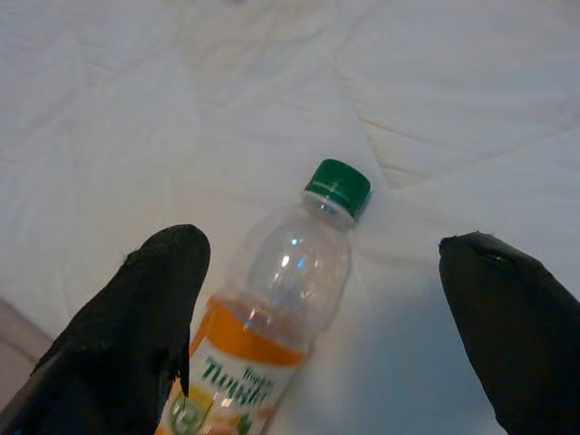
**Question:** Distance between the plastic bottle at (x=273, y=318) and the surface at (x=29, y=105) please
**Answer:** It comes to 32 cm.

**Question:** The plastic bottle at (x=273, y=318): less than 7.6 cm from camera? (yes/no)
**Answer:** No

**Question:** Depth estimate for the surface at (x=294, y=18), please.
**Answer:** I'd say 24 cm.

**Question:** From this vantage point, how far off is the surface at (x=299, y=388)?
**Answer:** Somewhere near 19 cm.

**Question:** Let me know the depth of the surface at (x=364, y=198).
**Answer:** The depth is 19 cm.

